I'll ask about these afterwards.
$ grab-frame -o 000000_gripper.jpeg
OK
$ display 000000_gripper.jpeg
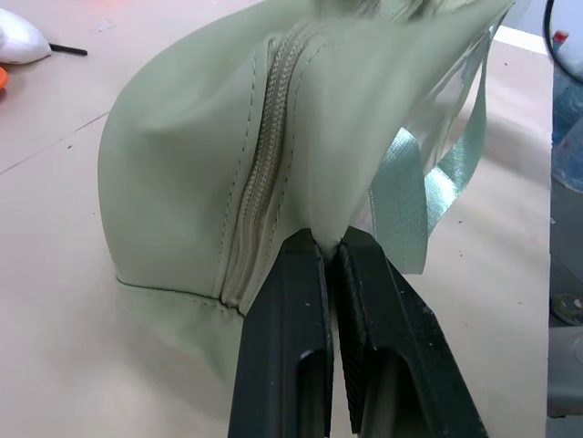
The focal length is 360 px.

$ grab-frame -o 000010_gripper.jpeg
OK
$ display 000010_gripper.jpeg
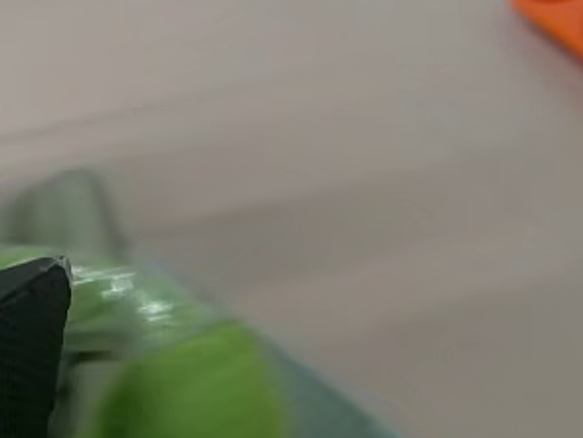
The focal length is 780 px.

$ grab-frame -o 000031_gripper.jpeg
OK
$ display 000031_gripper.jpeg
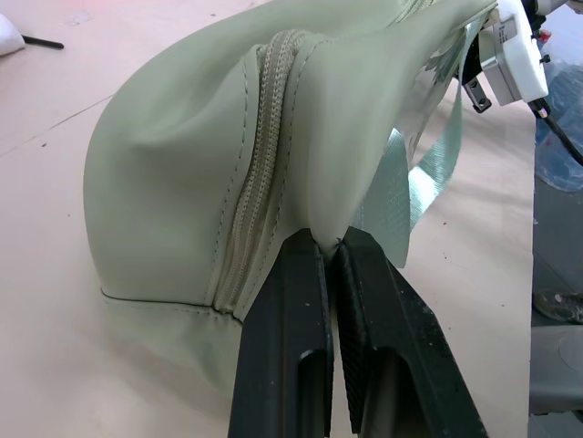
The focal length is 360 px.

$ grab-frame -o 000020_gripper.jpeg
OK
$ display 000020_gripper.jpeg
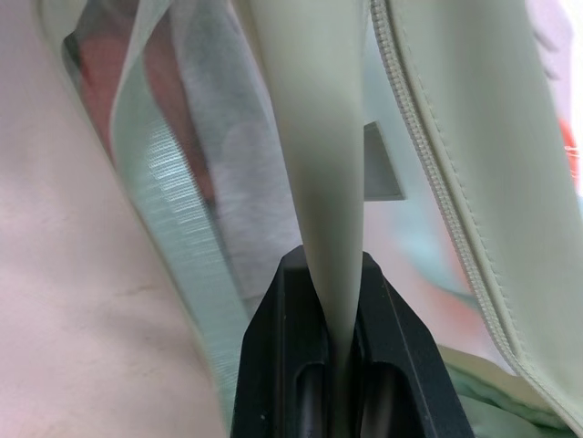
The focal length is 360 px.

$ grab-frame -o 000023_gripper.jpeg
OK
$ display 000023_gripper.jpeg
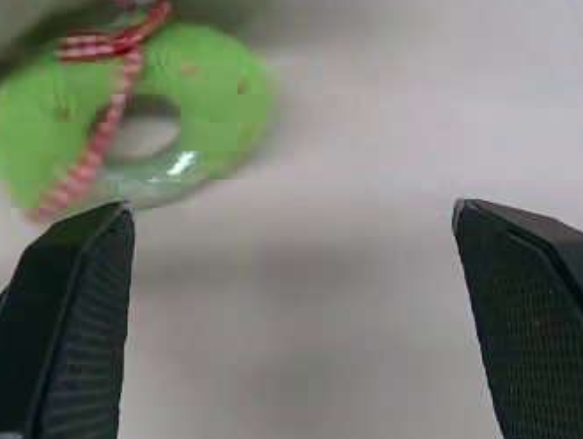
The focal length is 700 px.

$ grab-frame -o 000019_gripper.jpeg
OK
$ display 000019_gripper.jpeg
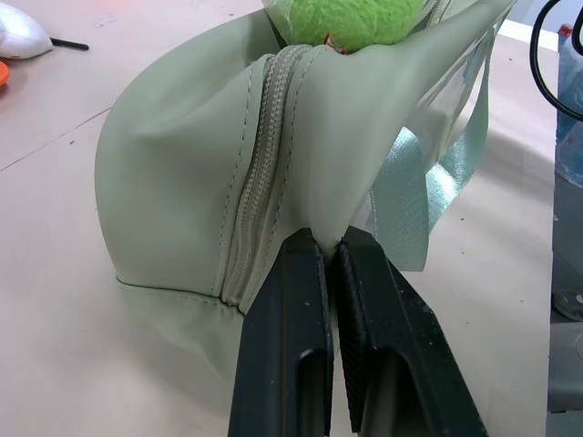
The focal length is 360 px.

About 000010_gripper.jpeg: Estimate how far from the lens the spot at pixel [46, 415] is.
0.088 m

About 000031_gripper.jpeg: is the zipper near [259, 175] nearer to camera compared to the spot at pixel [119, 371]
yes

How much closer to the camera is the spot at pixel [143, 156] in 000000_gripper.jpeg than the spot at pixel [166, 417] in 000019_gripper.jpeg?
0.063 m

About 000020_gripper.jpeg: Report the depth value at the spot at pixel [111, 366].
0.151 m

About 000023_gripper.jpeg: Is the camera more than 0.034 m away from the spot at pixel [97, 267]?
yes

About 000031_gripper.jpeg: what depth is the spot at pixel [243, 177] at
0.096 m

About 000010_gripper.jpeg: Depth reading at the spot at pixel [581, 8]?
0.466 m

